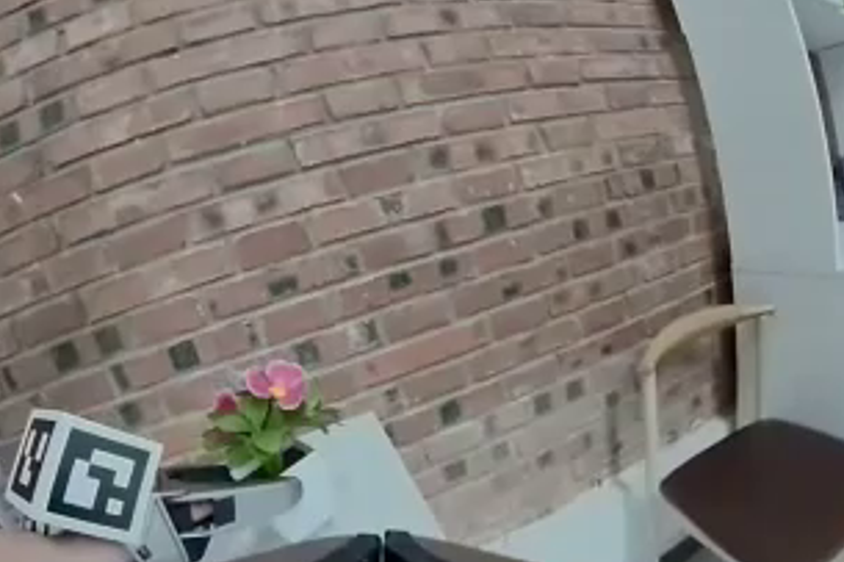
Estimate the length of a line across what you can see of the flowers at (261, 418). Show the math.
Actual span ≈ 6.8 cm
Opposite edges: (234, 391), (293, 450)
Span in pixels = √((293 - 234)² + (450 - 391)²) = 83 px
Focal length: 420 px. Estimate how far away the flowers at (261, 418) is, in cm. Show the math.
Distance = focal length · actual span / span in pixels = 420 · 6.8 / 83 = 34.4 cm
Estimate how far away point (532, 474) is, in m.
0.79
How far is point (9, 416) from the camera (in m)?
0.52
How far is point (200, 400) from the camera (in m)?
0.60
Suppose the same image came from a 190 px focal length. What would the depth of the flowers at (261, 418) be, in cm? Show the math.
Distance = focal length · actual span / span in pixels = 190 · 6.8 / 83 = 15.6 cm
